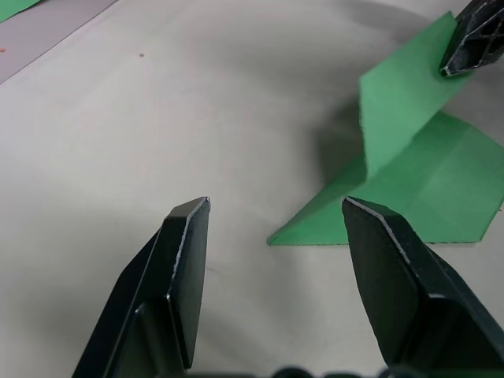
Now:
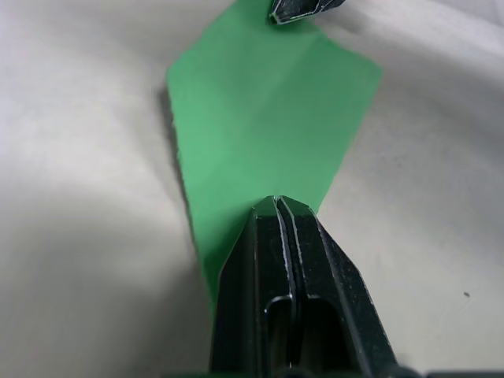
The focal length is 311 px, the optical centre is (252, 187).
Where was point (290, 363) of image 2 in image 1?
on the gripper
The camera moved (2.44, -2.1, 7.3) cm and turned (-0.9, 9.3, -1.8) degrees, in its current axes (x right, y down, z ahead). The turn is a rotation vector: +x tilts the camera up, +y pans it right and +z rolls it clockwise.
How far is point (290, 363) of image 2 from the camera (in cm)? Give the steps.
Same point in image 1: it moves with the camera, so can't triangulate
Depth ≈ 6.2 cm
